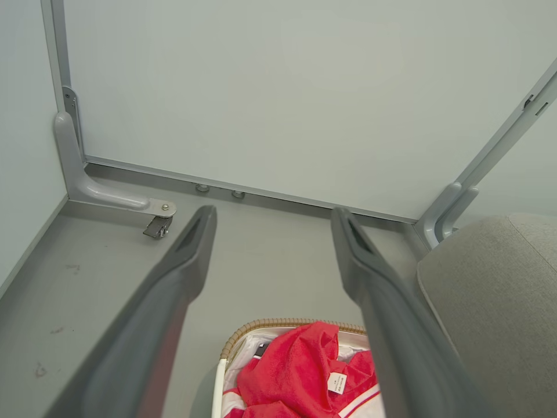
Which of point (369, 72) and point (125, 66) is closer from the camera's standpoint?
point (125, 66)

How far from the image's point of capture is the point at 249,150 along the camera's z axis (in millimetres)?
660

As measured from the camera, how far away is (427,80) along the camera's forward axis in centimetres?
58.9

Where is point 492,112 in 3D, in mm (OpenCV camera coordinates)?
(505, -226, 658)

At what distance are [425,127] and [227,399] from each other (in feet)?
2.21

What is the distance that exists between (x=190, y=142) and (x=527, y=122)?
816mm

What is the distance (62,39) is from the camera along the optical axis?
45.5cm

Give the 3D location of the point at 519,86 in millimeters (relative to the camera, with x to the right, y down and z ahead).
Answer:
(541, -274, 619)

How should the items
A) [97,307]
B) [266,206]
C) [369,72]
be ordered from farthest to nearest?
[266,206]
[369,72]
[97,307]

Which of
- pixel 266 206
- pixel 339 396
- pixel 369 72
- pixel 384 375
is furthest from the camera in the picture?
pixel 266 206

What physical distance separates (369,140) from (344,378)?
1.644 ft

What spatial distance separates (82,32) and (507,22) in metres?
0.80

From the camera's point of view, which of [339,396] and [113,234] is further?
[113,234]

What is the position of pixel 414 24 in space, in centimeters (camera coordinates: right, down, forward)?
(25.4, -34.5, 51.1)

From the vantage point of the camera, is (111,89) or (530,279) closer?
(530,279)

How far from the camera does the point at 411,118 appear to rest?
64.7 centimetres

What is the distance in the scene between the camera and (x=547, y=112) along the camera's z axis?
66.5 centimetres

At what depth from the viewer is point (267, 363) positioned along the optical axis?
38.6cm

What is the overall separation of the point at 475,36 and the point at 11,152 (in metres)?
0.81

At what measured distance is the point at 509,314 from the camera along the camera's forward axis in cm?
44.8

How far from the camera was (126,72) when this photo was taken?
512 mm

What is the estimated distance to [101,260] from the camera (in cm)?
54.7

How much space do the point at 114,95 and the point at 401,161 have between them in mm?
681
